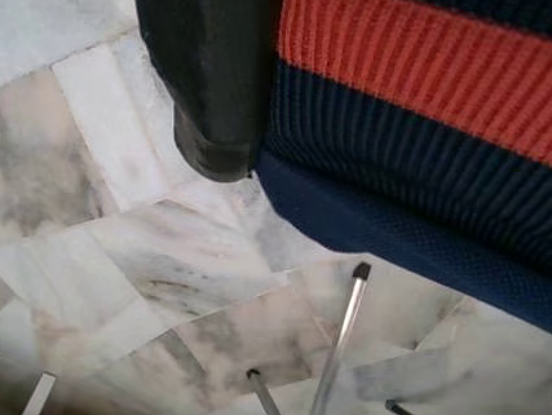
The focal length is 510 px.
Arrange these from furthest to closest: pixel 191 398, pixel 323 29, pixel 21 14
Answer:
pixel 191 398
pixel 21 14
pixel 323 29

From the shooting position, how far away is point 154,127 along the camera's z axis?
0.83 meters

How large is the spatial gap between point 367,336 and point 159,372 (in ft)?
1.74

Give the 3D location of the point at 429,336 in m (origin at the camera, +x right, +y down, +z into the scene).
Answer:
(0.311, 0.263, 1.086)

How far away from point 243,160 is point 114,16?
2.364 feet

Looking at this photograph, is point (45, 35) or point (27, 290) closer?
point (45, 35)

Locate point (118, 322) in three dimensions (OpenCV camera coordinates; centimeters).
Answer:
(-36.2, 26.4, 116.2)

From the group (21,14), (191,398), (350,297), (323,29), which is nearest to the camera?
(323,29)

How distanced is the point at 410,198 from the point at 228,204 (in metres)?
0.85

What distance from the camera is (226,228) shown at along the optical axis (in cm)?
95.4

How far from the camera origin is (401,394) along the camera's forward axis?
1.22 meters

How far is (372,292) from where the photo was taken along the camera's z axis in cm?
102.5

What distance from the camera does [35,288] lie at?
1108 mm

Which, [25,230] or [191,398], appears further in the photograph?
[191,398]

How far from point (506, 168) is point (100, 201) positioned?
3.075 ft

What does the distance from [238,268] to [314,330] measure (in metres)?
0.23

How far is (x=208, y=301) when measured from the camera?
1.09m

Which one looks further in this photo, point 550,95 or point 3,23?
point 3,23

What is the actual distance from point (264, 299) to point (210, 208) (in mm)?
252

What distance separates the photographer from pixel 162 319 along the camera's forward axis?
1141 mm

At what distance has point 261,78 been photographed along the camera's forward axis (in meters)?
0.07

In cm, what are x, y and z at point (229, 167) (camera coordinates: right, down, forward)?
(-0.8, -0.7, 8.6)

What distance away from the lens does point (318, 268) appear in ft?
3.28
